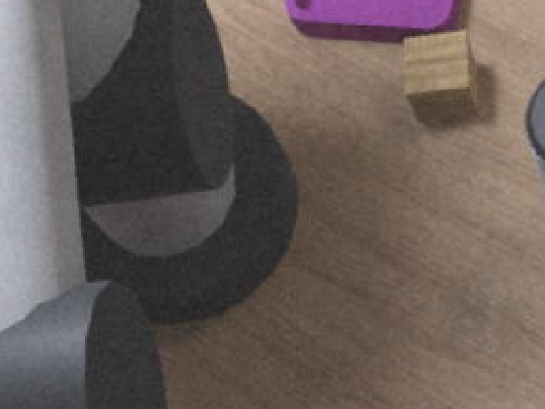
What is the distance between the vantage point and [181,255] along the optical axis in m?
1.012

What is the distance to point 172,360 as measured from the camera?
1.025 meters

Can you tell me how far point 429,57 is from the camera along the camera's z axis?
1.019 m

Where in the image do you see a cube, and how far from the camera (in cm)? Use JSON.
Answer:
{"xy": [440, 76], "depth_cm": 101.2}

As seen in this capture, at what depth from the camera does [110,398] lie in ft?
2.435

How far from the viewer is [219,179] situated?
92.1cm

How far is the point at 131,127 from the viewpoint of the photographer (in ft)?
2.864

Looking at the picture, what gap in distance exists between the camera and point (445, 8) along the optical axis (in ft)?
3.436

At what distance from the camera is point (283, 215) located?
1014 mm
